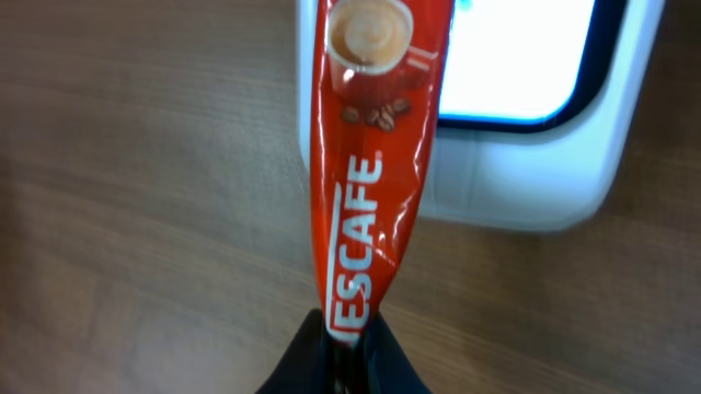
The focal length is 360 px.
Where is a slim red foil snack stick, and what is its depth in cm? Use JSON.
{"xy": [380, 48], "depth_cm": 6.9}
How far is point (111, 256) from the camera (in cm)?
21.0
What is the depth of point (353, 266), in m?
0.073
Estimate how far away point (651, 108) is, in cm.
13.3
